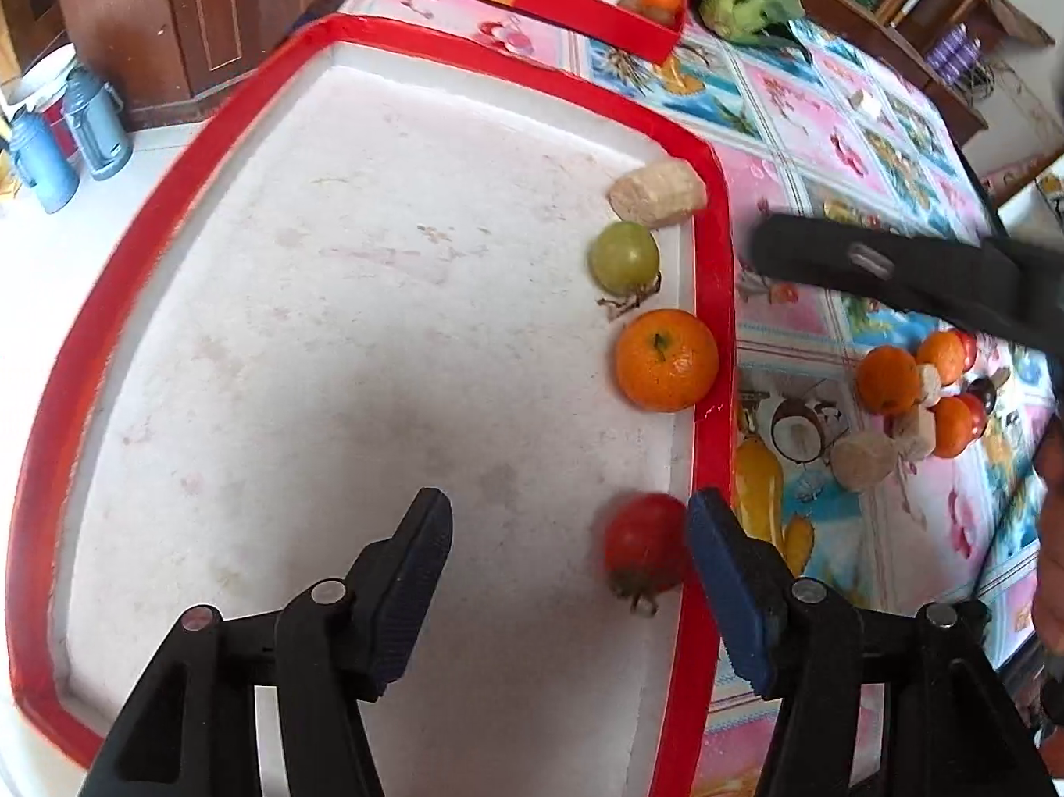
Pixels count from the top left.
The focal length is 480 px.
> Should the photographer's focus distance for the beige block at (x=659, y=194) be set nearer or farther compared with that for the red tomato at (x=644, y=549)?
farther
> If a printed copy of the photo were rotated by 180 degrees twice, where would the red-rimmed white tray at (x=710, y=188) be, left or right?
right
